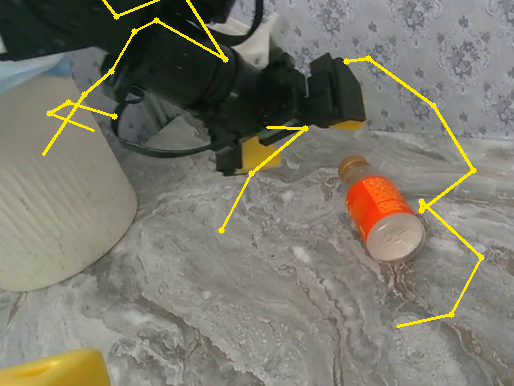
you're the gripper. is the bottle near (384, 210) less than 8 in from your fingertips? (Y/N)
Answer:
N
